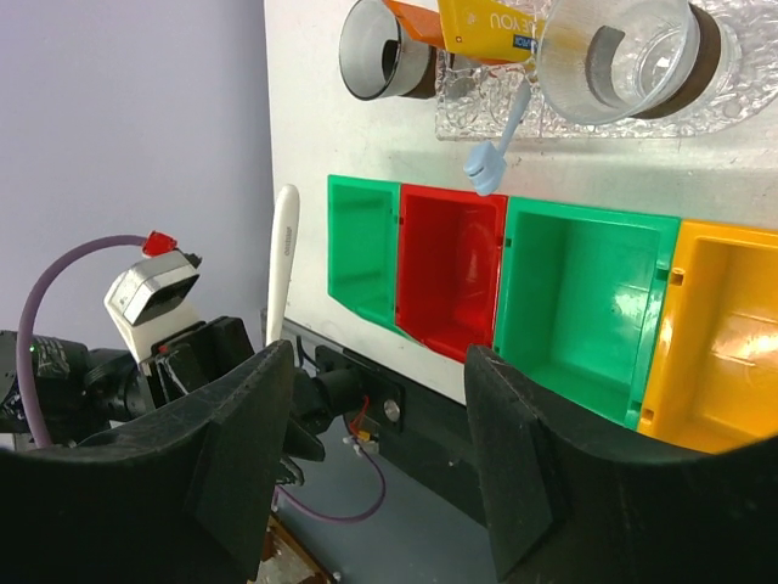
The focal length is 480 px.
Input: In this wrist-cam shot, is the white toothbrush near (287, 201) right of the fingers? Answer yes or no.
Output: no
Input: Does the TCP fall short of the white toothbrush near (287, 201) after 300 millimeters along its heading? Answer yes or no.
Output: no
